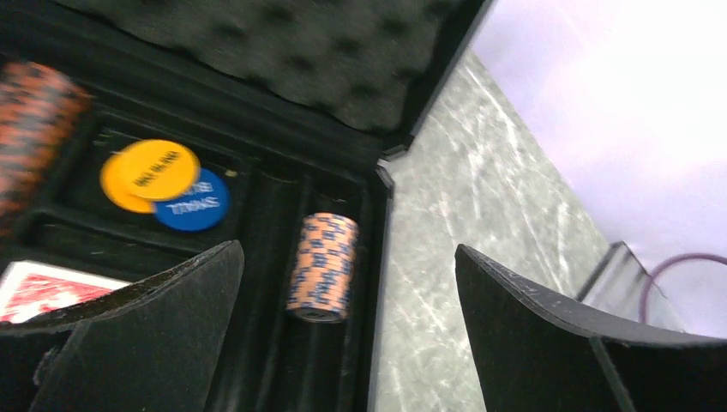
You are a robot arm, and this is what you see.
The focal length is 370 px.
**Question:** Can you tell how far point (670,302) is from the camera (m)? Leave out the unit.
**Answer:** 0.488

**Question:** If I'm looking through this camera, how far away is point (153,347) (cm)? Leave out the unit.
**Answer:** 8.6

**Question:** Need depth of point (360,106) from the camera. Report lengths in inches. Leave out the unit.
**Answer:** 11.2

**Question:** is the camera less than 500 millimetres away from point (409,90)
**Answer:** Yep

